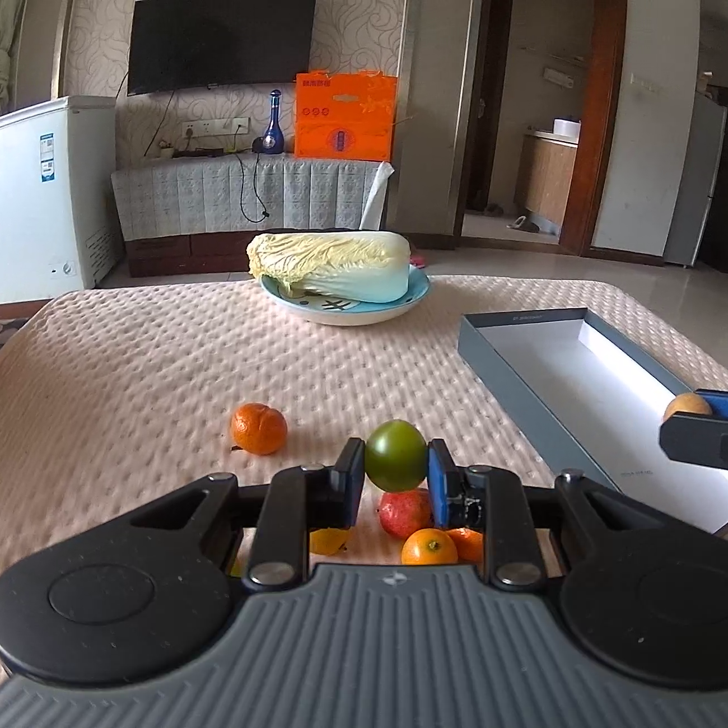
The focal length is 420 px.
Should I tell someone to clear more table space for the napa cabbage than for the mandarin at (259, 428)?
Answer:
Yes
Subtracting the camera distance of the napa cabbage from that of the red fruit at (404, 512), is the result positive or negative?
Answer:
Negative
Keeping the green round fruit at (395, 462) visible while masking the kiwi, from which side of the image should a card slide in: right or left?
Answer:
Right
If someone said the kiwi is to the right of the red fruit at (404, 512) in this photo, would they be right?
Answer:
Yes
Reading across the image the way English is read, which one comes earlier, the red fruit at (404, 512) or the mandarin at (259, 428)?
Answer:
The mandarin
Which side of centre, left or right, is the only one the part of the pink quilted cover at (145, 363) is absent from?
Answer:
Right
